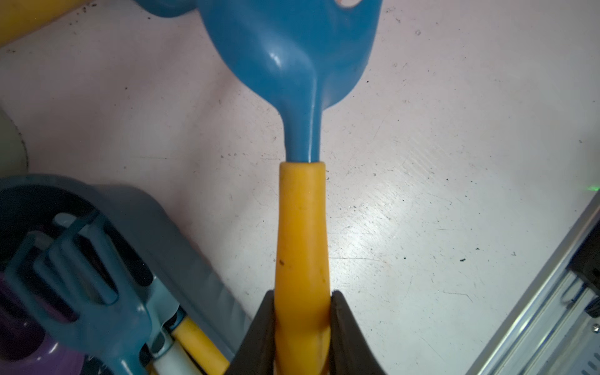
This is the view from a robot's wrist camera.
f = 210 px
- Depth to the point at (173, 303), please.
A) 9.6 cm
B) 15.2 cm
- B
- Judge whether the point at (396, 40) lies more than 39 cm away from the camera.
A) No
B) Yes
- A
- Camera-to-point at (418, 83) range?
A) 74.7 cm
B) 37.7 cm
C) 19.1 cm
D) 9.6 cm
- C
- Find the depth of the point at (297, 88).
A) 5.4 cm
B) 7.6 cm
- B
